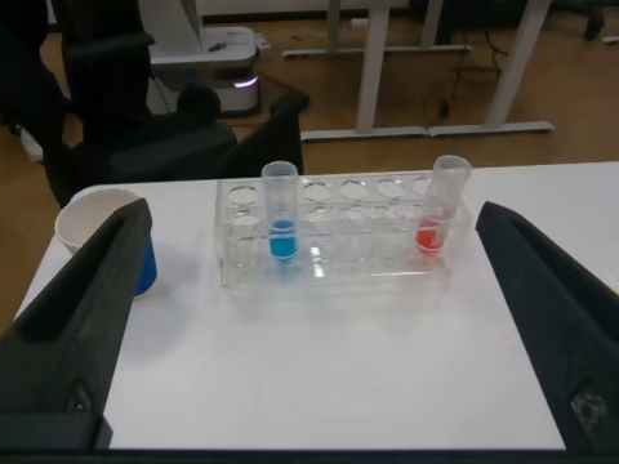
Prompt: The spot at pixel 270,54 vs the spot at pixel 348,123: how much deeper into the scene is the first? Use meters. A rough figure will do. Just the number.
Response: 0.6

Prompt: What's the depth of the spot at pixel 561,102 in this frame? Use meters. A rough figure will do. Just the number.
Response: 2.2

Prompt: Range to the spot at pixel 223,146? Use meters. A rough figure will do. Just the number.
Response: 0.7

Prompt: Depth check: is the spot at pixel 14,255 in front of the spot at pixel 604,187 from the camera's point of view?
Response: No.

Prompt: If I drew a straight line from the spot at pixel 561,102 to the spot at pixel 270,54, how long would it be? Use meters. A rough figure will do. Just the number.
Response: 1.6

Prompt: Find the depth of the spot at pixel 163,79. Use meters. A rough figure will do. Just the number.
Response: 1.9

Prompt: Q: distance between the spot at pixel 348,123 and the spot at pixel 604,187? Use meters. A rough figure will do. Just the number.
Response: 1.6

